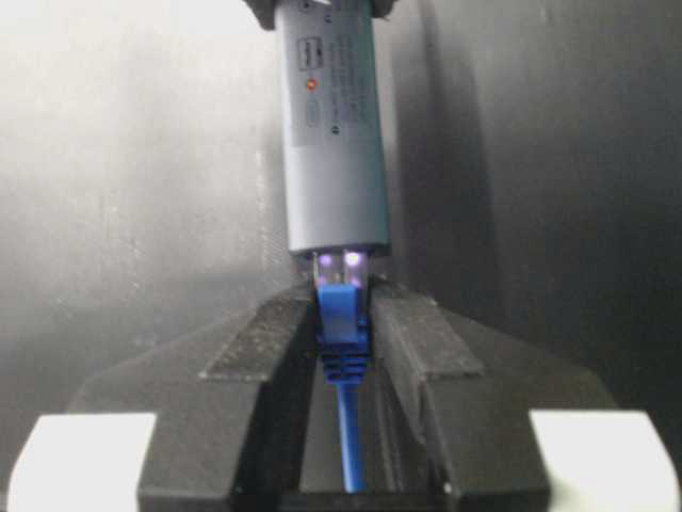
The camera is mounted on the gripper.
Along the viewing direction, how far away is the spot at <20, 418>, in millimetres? 217
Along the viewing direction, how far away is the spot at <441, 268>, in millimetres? 214
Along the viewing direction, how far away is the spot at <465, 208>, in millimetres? 217
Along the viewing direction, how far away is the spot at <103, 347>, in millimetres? 220
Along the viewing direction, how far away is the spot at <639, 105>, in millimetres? 217
